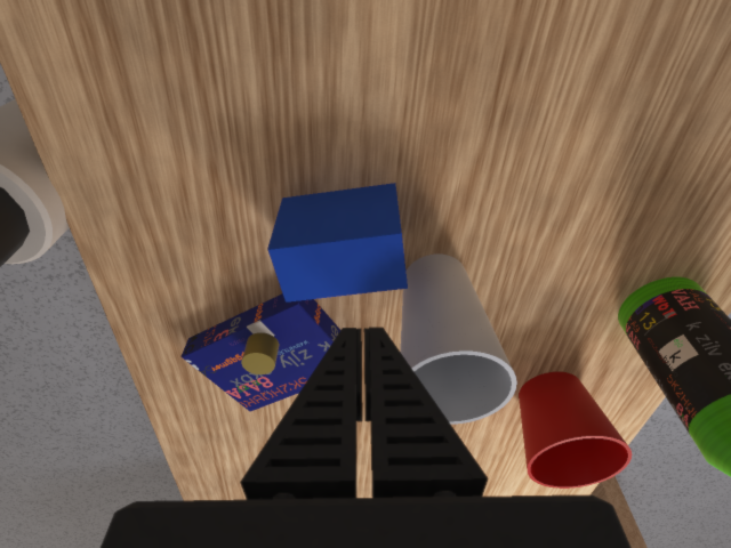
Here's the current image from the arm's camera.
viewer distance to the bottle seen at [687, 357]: 309 mm
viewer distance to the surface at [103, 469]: 1738 mm
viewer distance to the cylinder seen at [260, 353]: 346 mm
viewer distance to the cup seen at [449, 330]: 267 mm
